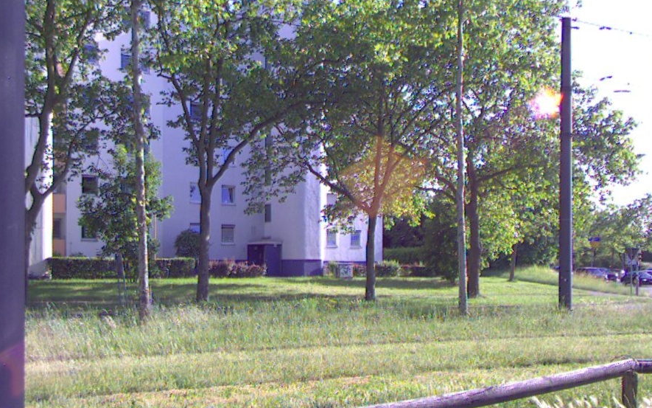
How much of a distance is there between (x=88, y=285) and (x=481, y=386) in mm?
25559

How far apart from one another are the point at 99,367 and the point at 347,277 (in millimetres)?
36610

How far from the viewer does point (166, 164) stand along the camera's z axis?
1953 inches

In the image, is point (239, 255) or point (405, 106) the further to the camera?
point (239, 255)

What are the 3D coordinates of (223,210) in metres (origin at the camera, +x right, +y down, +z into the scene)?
(-7.51, 0.51, 52.50)

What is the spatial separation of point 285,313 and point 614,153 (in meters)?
21.3

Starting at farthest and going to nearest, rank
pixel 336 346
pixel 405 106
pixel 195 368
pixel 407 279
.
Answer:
pixel 407 279, pixel 405 106, pixel 336 346, pixel 195 368

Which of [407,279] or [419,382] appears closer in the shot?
[419,382]

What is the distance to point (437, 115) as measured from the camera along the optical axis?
33852 millimetres

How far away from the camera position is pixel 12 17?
1928 millimetres

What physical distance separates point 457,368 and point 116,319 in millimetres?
7623

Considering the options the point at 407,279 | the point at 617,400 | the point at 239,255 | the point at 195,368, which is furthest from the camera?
the point at 239,255

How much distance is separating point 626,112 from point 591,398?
2848 centimetres

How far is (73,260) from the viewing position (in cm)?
3966

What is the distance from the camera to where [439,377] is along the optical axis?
8.67m

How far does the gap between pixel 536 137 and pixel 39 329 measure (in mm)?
22882

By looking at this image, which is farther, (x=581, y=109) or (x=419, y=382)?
(x=581, y=109)

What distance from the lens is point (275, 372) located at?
28.4 feet

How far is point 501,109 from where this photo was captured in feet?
102

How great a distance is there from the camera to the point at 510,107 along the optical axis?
31466mm

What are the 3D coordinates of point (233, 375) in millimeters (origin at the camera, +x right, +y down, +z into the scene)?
(-1094, 1936, 8332)

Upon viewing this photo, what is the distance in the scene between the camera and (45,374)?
24.8 ft

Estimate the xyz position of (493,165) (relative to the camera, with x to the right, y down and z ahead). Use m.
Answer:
(7.97, -1.70, 36.28)
